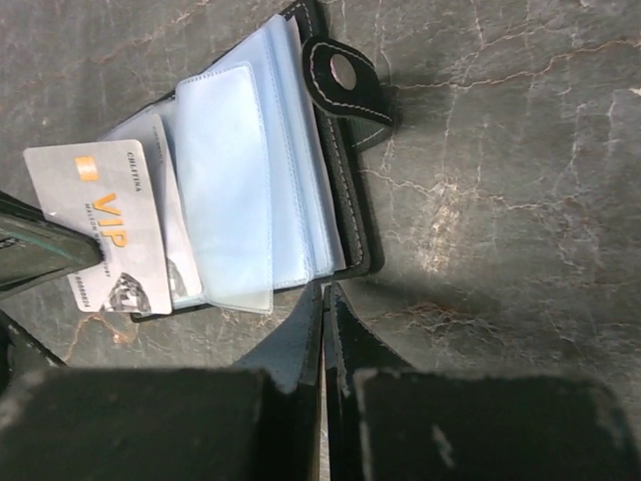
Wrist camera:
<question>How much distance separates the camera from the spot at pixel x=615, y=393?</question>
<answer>Its depth is about 110 millimeters.</answer>
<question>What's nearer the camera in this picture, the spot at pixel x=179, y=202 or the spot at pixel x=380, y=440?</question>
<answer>Pretty sure it's the spot at pixel x=380, y=440.</answer>
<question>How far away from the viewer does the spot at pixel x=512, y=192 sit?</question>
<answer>It's roughly 123 millimeters from the lens.</answer>
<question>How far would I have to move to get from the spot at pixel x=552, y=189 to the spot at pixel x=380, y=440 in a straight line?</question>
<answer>Around 108 millimeters, point to point.</answer>
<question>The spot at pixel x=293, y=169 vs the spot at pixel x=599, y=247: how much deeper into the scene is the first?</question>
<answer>Around 41 millimeters, I think.</answer>
